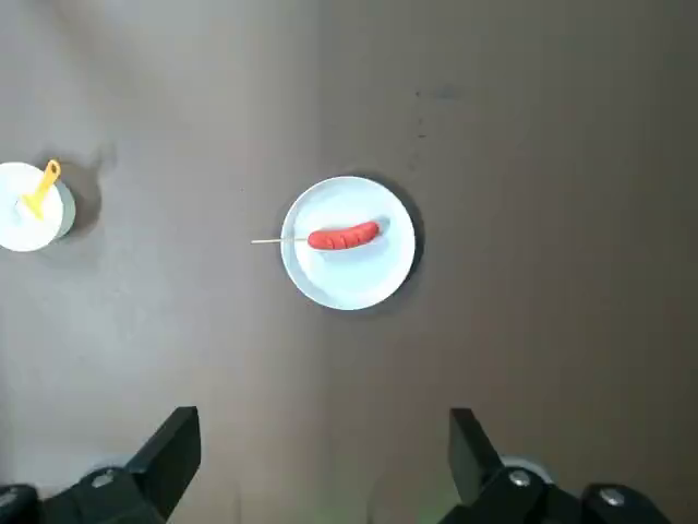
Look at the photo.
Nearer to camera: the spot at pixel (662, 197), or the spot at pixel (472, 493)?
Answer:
The spot at pixel (472, 493), I think.
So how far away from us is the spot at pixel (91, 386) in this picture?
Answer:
Approximately 64.5 centimetres.
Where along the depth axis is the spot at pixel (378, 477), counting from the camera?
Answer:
Looks like 64.7 centimetres.
